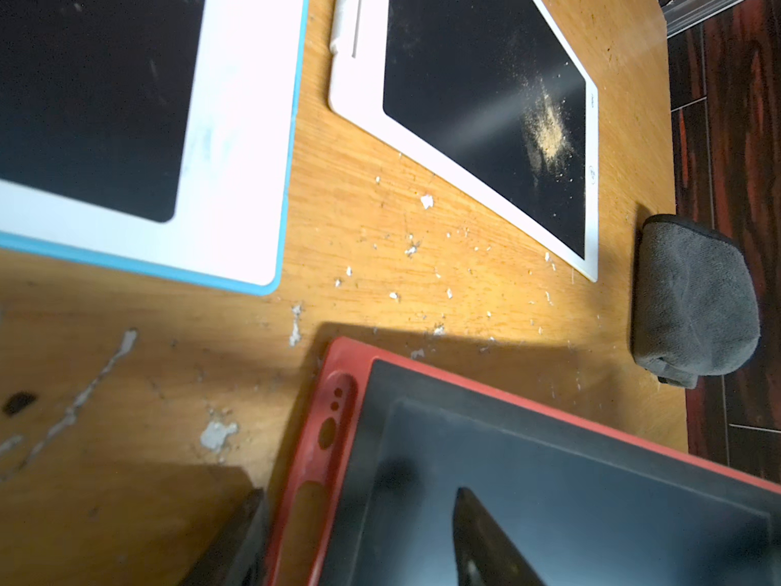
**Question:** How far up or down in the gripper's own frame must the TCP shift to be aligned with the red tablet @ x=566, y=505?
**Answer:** Down: 3.3 centimeters

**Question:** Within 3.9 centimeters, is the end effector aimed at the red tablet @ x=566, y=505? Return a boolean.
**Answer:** False

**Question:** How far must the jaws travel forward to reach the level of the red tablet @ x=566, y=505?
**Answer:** ~2.3 centimeters

